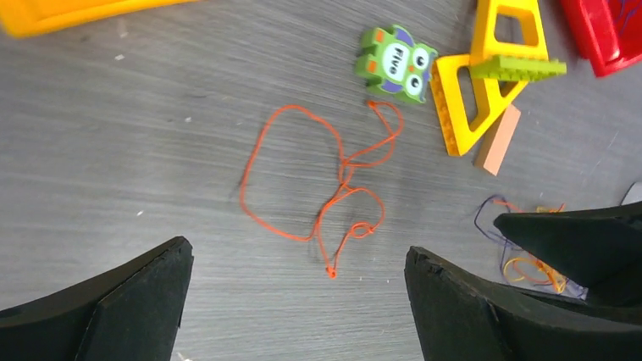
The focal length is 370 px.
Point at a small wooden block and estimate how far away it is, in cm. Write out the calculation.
Location: (498, 136)
Edge pixels: (484, 169), (510, 105)
Apparent size = √((510 − 484)² + (169 − 105)²) = 69 px
True size ≈ 7.4 cm
Distance = focal length × true size ÷ apparent size = 370 × 7.4 ÷ 69 = 39.7 cm
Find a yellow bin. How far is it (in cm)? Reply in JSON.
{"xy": [29, 17], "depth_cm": 18.2}
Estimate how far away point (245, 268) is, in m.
0.296
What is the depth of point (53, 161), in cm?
22.6
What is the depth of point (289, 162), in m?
0.297
